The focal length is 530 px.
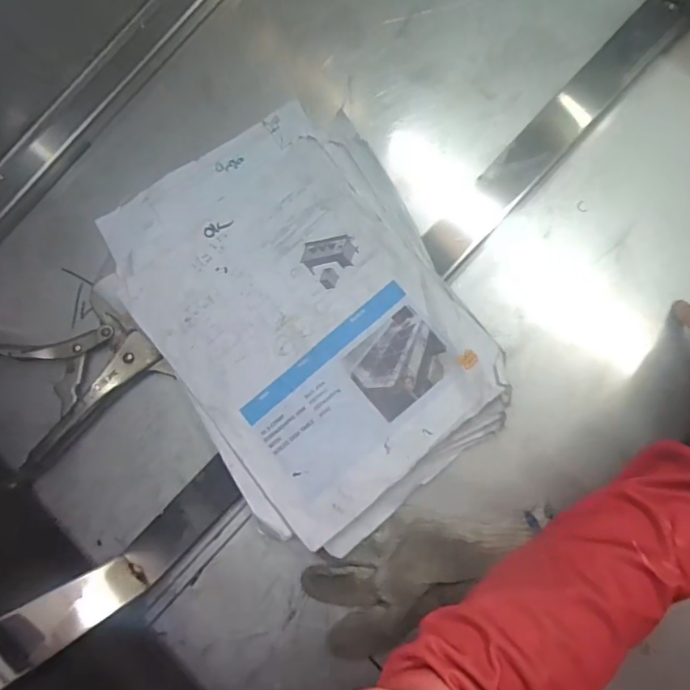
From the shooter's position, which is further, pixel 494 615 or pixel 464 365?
pixel 464 365

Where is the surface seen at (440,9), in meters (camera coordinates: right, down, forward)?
(0.089, -0.311, 0.487)

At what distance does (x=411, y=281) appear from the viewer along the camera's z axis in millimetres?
430

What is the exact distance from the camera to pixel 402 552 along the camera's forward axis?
411mm

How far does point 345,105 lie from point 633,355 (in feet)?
1.083

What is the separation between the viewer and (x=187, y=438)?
18.27 inches

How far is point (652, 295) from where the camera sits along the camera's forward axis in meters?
0.444

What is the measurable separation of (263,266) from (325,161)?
107 millimetres

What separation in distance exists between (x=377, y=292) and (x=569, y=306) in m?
0.164

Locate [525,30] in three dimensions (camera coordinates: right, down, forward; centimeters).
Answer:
(16.3, -28.4, 47.5)

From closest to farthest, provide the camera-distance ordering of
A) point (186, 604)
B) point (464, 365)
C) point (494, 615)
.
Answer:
point (494, 615)
point (464, 365)
point (186, 604)

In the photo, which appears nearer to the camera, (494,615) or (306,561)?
(494,615)

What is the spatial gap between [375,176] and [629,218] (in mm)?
220

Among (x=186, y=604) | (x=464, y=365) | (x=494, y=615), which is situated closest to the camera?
(x=494, y=615)

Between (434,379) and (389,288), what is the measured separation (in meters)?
0.083

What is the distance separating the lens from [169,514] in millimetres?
443

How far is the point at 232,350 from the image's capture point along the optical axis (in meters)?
0.442

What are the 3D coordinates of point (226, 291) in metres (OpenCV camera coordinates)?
(-0.103, -0.046, 0.455)

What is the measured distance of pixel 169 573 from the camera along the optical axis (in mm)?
447

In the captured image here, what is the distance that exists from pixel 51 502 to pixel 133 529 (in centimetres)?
7.6

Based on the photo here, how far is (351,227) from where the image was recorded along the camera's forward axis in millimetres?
448

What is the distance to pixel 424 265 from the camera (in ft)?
1.423
